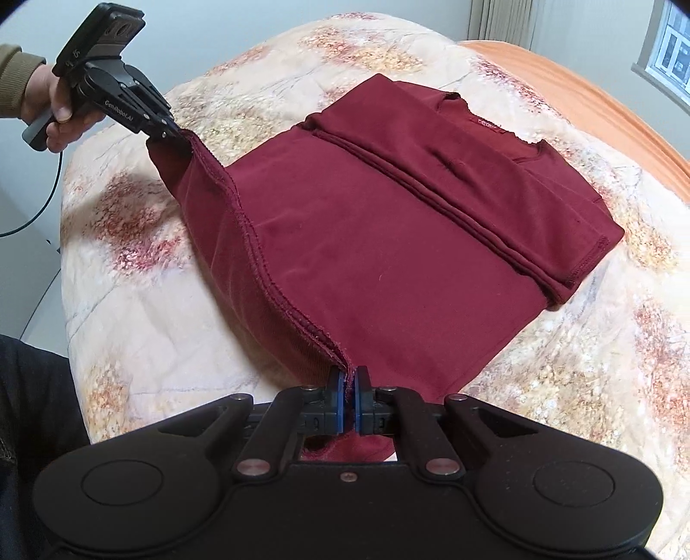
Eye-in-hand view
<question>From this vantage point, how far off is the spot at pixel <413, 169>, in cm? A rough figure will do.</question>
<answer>35 cm</answer>
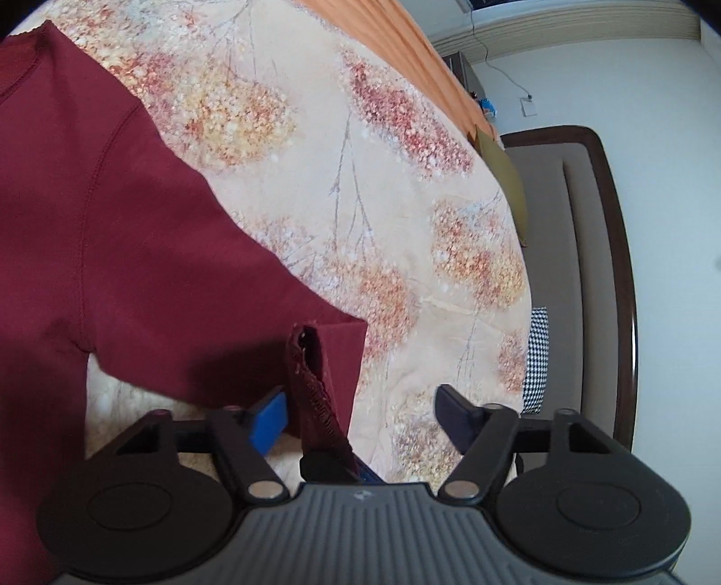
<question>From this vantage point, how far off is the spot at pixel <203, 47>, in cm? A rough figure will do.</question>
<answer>20 cm</answer>
